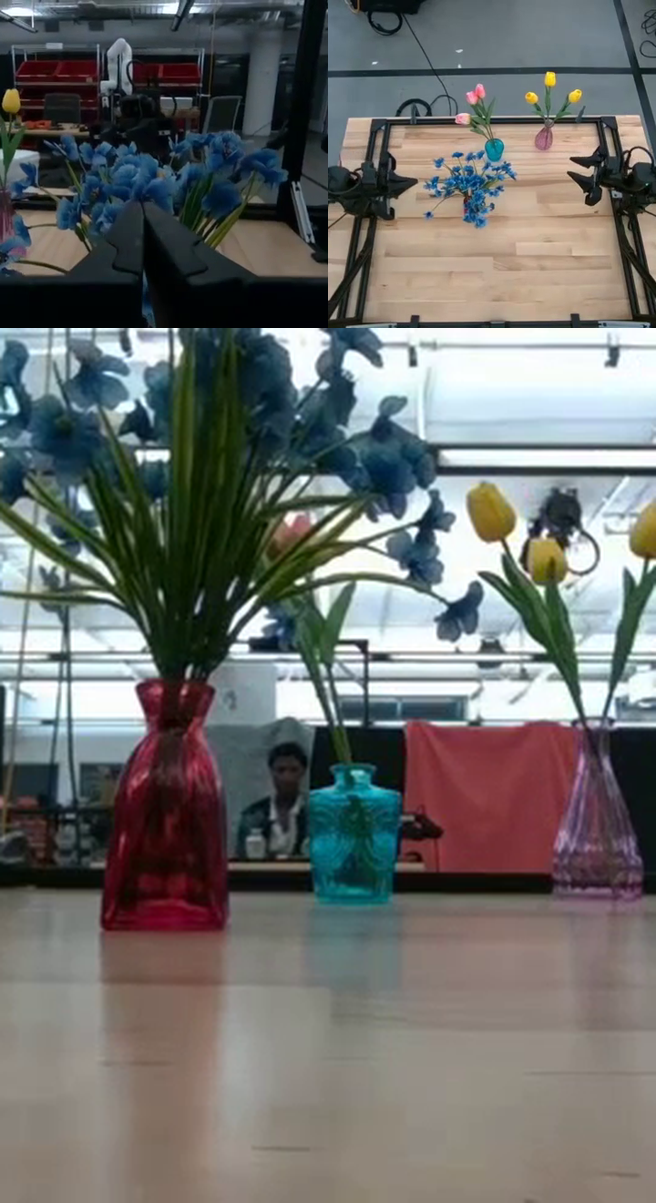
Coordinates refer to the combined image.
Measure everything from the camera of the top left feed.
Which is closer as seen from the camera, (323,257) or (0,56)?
(323,257)

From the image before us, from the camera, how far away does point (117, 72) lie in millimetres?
2511

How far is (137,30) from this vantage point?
15.762 ft

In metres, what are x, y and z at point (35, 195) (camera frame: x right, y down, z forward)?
(-0.377, 0.093, 0.823)

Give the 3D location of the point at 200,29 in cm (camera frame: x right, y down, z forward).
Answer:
(56.9, -220.8, 498.6)

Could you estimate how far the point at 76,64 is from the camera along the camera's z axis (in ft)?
11.742

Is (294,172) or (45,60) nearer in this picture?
(294,172)

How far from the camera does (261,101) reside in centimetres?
542.9

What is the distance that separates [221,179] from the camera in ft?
0.858

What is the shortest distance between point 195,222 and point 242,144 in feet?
0.262

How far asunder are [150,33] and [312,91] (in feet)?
15.060

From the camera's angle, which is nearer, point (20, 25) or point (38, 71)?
point (38, 71)

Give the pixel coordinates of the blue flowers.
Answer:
(135,182)

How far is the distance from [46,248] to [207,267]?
61.1 cm

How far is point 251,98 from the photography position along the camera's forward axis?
5.387m

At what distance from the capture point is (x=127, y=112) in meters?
0.666

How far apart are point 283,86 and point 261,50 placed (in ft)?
2.397

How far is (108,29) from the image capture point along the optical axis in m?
4.744
